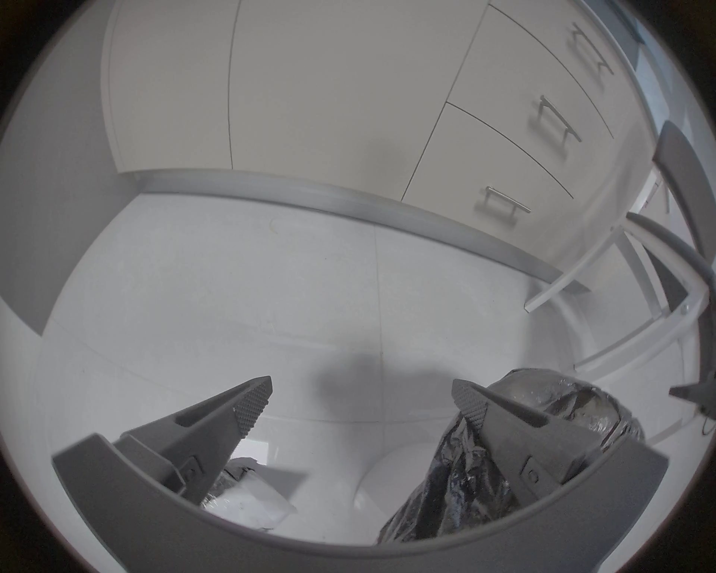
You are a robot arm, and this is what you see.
the point at (323,316) depth estimate: 323 millimeters
camera depth of the point at (280,291): 327 millimeters
the point at (340,393) depth estimate: 256 millimeters
d(the point at (280,291), the point at (320,322)): 91 millimeters
